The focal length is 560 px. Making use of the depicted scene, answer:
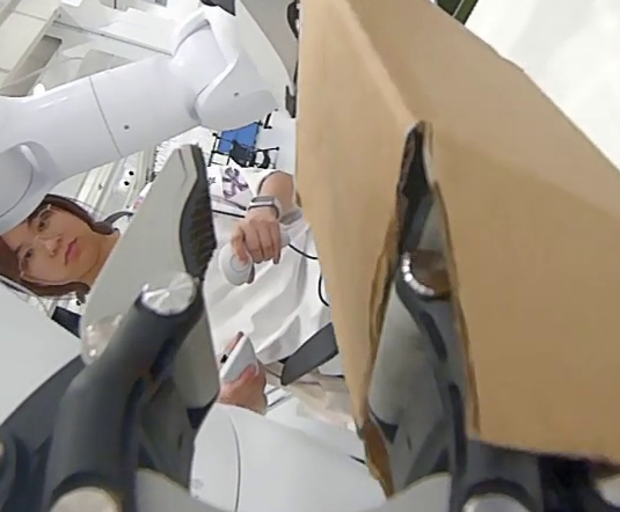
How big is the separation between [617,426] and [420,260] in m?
0.03

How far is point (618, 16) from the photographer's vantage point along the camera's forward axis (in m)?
0.35

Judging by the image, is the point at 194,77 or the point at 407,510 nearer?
the point at 407,510

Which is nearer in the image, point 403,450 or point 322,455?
point 403,450

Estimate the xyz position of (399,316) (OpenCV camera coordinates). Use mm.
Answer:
(13, 8, 82)

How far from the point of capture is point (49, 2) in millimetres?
5271

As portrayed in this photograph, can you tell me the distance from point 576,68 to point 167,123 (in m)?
0.38

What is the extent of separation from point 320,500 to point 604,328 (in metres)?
0.49

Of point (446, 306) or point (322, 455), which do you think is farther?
point (322, 455)

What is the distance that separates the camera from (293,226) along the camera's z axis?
40.18 inches

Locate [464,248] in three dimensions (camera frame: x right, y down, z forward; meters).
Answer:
(0.021, -0.001, 0.076)

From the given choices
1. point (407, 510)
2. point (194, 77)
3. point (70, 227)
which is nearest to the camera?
point (407, 510)

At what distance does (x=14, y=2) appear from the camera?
17.399 ft

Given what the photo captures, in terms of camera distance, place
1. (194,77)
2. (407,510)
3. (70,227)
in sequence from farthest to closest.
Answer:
(70,227), (194,77), (407,510)

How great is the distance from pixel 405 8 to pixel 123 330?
84mm

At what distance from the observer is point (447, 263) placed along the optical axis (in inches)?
2.99

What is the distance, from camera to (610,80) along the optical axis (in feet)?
1.15

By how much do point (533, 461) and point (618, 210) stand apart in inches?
1.85

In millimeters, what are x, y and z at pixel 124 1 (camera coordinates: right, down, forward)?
(-2105, -2827, 5810)

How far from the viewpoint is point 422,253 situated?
0.268 feet

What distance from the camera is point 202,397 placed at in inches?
3.53

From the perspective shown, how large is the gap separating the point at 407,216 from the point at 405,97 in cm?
1.9

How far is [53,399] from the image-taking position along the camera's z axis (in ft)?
0.27
